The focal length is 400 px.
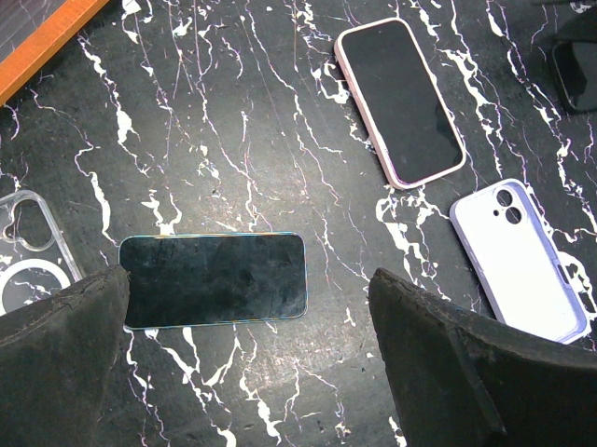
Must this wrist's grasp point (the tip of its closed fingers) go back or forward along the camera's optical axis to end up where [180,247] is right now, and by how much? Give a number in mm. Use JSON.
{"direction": "forward", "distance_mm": 157}

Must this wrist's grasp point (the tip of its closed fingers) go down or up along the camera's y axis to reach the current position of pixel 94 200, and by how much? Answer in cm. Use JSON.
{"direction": "up", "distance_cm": 3.7}

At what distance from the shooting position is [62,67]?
1.019 feet

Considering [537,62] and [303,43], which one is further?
[537,62]

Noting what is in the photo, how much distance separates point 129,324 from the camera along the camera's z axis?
0.289m

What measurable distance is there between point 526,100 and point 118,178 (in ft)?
1.271

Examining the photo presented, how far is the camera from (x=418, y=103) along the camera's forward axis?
0.372 m

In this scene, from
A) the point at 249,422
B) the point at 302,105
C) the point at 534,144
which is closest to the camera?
the point at 249,422

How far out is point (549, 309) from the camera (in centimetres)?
38.3

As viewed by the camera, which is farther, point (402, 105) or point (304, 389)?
point (402, 105)

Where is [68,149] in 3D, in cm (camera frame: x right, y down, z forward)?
(-18.3, -5.9, 30.3)

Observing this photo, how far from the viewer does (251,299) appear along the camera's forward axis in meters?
0.315

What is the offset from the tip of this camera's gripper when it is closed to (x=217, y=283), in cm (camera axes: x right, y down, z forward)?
(-4.4, 2.8, 16.2)

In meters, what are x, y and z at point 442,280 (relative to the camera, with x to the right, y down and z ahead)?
(0.124, 0.050, 0.365)

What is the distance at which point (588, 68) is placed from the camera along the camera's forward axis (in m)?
0.433

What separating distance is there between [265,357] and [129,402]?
0.108 m

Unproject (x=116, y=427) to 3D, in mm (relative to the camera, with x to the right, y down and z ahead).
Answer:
(-135, 152, 283)

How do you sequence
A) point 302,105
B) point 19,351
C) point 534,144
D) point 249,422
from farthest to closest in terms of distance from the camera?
point 534,144 > point 302,105 > point 249,422 > point 19,351

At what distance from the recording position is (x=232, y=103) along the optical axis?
342mm

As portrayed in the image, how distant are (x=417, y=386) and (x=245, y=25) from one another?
0.339 m

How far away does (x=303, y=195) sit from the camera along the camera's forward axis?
345mm

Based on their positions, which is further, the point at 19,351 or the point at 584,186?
the point at 584,186

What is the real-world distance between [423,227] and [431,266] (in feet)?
0.114

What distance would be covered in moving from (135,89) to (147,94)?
0.011 meters

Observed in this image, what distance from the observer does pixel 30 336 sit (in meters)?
0.078

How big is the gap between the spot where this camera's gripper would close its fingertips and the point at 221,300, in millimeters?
171
